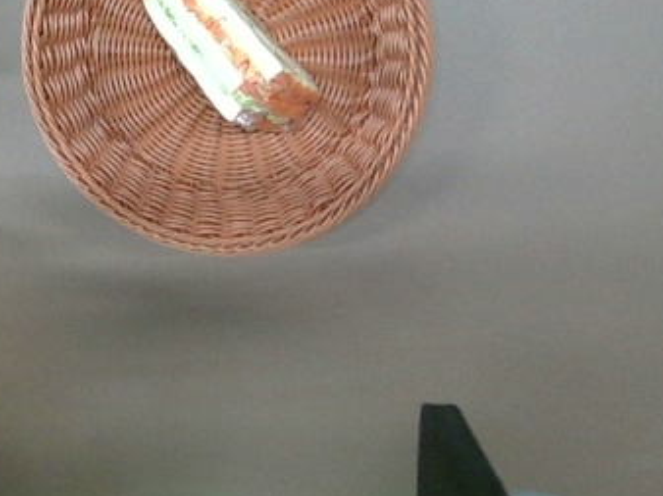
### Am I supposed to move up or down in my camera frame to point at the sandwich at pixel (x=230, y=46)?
up

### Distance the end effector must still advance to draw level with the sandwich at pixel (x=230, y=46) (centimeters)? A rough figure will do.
34

